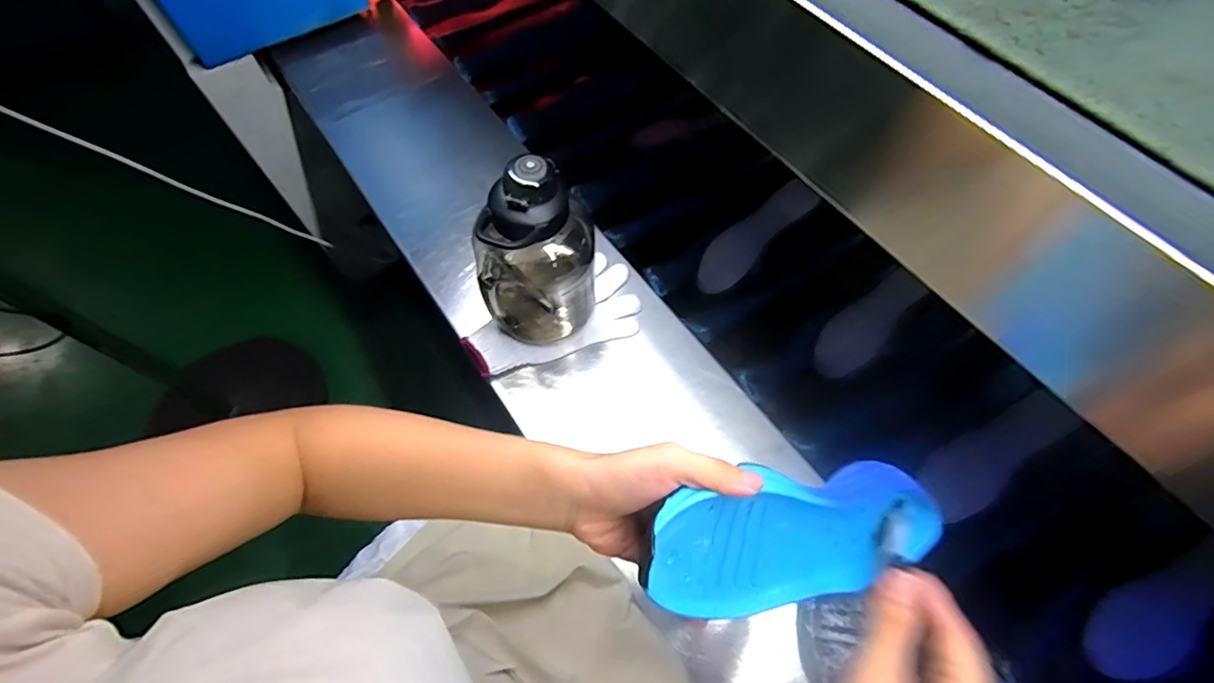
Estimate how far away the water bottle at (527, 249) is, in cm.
57.9
